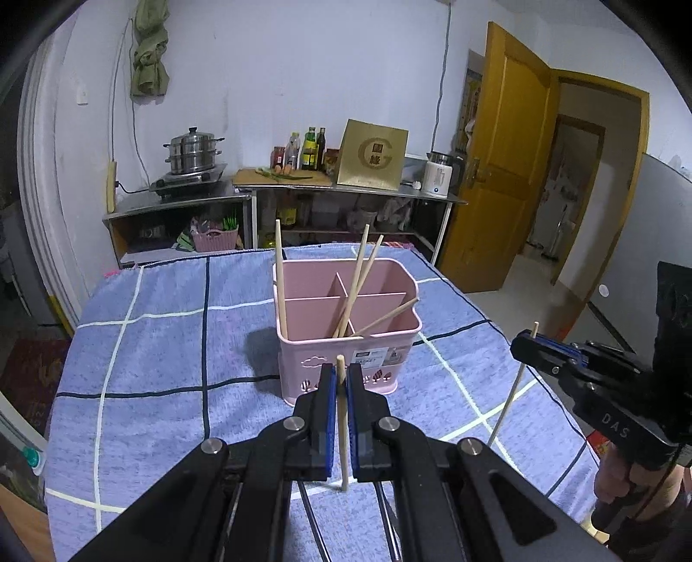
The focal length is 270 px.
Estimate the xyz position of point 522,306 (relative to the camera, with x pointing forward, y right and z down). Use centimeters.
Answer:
(187.0, 151.6, 3.3)

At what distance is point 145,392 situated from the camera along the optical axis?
0.259 meters

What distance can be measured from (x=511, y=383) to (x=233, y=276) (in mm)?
526

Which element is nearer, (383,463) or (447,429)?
(383,463)

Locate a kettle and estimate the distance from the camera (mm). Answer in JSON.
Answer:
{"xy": [437, 177], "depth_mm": 1181}

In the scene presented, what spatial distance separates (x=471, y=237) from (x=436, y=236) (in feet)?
0.998

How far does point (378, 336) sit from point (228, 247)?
1.081 meters

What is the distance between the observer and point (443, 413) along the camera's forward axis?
0.302 m

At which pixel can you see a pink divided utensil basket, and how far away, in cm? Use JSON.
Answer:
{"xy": [346, 342], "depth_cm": 24.6}

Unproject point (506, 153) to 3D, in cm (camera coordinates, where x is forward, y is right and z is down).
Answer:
(122.4, 101.9, -92.8)

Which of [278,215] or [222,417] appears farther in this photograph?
[278,215]

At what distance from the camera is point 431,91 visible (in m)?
1.234

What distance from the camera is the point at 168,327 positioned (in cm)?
35.4

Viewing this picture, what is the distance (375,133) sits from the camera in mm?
978

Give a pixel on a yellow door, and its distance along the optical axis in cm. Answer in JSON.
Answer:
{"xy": [498, 173], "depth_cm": 130.3}

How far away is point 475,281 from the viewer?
183.7cm

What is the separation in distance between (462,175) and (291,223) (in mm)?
997

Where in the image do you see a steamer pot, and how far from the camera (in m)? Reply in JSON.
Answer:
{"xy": [193, 151], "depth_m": 0.921}

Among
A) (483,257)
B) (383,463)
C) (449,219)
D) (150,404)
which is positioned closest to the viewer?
(383,463)

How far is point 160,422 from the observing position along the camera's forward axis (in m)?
0.233

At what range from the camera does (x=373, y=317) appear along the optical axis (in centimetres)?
29.8

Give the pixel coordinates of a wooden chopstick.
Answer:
[343,432]
